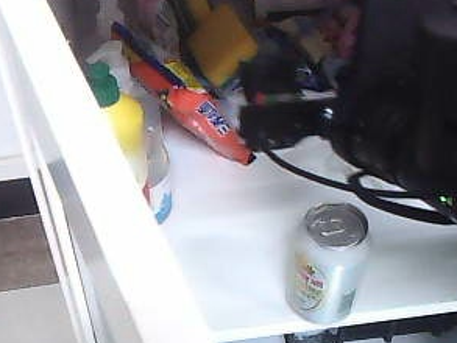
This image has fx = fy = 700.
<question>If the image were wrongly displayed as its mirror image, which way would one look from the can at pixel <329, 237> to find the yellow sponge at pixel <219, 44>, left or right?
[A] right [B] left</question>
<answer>A</answer>
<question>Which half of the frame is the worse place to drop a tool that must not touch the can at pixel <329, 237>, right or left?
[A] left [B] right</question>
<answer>B</answer>
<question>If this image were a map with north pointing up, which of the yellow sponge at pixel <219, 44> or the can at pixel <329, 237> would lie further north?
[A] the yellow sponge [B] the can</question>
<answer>A</answer>
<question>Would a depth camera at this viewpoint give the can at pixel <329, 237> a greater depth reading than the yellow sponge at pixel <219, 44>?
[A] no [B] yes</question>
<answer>A</answer>
